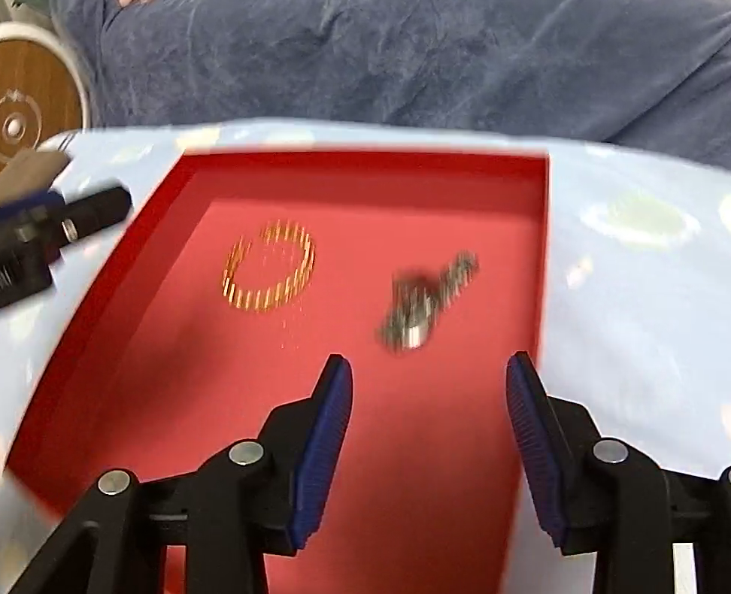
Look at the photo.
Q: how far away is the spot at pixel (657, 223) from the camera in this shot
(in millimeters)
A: The spot at pixel (657, 223) sits about 227 mm away.
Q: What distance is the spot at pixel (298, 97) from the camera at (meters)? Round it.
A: It's 0.82 m away.
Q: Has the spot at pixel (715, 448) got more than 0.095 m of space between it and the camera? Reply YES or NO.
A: YES
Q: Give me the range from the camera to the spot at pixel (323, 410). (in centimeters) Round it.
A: Its depth is about 9 cm.
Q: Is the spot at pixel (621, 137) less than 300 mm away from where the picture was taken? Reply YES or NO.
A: NO
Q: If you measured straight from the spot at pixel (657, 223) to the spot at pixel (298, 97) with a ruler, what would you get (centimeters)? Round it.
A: Estimated: 75 cm.
